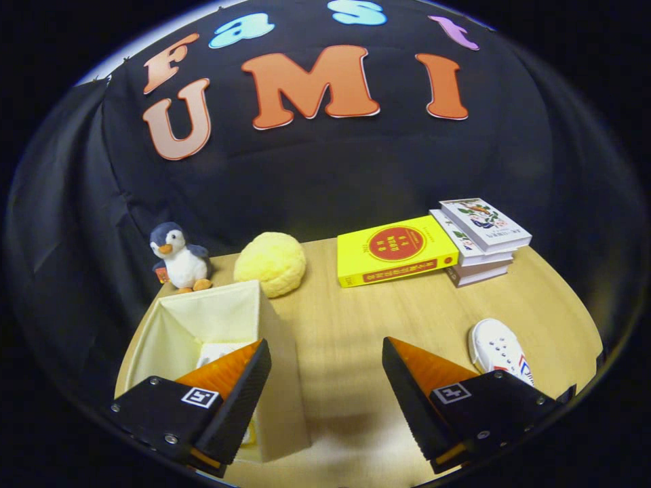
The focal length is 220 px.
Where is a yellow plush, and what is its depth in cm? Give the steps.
Location: (270, 261)
Endpoints: (243, 248), (301, 277)
Size in the image = √((301 - 243)² + (277 - 248)²) = 65 px
True size ≈ 14.2 cm
Depth = focal length × true size / size in the image = 220 × 14.2 / 65 = 48.1 cm
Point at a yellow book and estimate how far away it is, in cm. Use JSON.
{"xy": [405, 248], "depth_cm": 46.2}
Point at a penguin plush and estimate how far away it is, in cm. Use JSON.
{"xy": [185, 261], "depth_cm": 50.8}
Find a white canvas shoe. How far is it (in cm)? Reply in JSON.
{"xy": [493, 343], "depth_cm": 24.2}
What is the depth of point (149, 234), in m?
0.76
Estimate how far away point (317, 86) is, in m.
0.44
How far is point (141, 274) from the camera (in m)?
0.77
